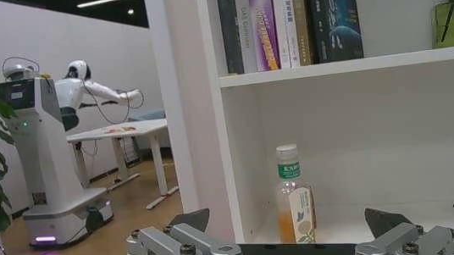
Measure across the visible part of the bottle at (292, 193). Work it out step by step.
True size ≈ 6.5 cm
Endpoints: (276, 195), (310, 192)
Size in pixels = √((310 - 276)² + (195 - 192)²) = 34 px
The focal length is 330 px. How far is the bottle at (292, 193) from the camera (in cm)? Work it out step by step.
Depth = focal length × true size / size in pixels = 330 × 6.5 / 34 = 63.1 cm
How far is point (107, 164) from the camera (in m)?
4.653
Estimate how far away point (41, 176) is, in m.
2.476
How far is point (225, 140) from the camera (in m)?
0.591
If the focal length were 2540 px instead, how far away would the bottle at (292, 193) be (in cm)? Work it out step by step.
Depth = focal length × true size / size in pixels = 2540 × 6.5 / 34 = 485.6 cm
